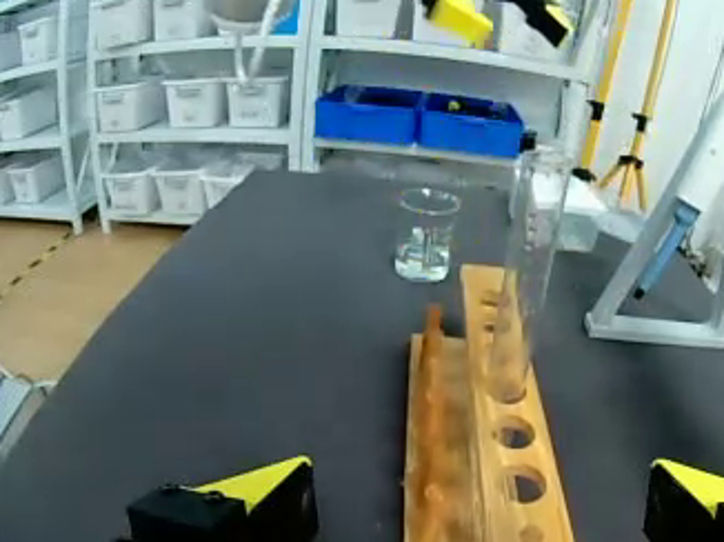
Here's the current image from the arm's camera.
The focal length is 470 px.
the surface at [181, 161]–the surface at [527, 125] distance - 1783 millimetres.
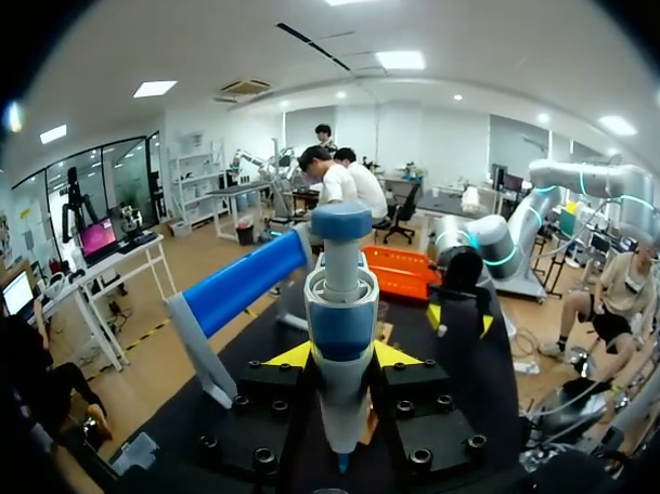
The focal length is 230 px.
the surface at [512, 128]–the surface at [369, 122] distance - 3415 millimetres.
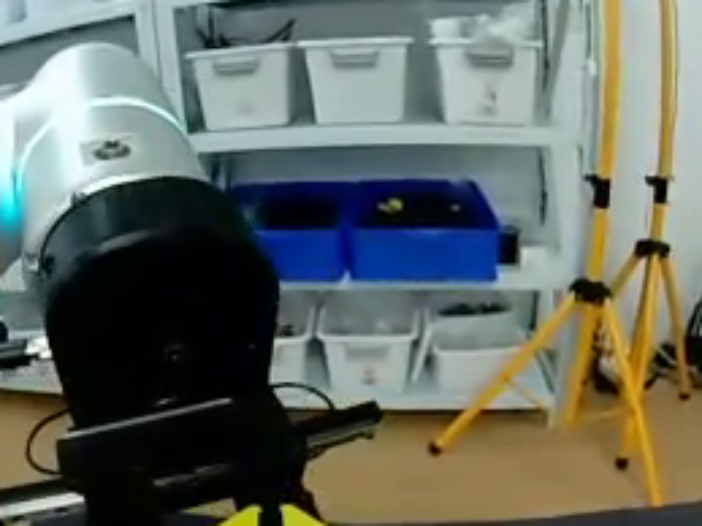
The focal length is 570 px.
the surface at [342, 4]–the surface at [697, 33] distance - 1341 millimetres.
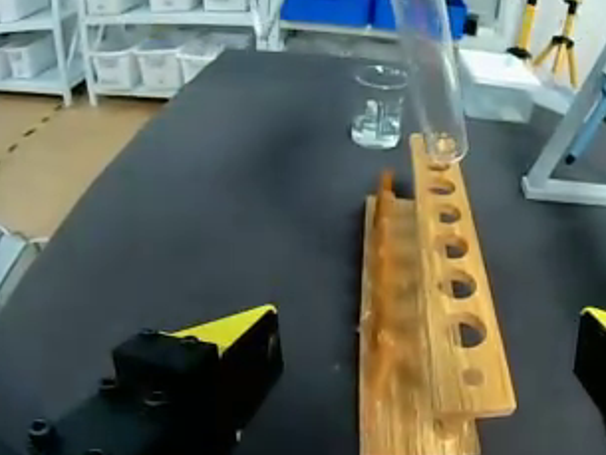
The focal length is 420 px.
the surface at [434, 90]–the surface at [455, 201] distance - 127 millimetres.
